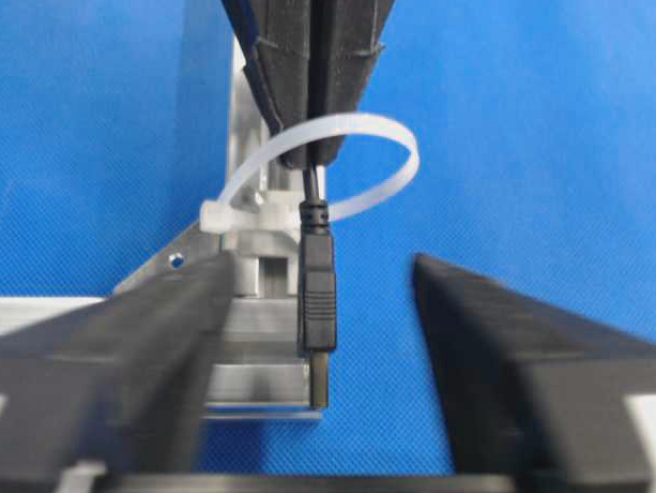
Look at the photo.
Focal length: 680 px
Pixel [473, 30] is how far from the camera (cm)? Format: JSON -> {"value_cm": 25.8}
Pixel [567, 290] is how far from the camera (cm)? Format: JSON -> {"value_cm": 21.8}
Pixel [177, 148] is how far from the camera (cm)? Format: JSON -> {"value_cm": 22.7}
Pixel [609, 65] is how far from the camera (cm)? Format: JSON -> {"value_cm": 25.6}
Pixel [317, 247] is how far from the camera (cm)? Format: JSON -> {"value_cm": 16.4}
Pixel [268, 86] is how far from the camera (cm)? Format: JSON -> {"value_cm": 14.0}
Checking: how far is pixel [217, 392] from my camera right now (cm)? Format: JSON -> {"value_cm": 16.8}
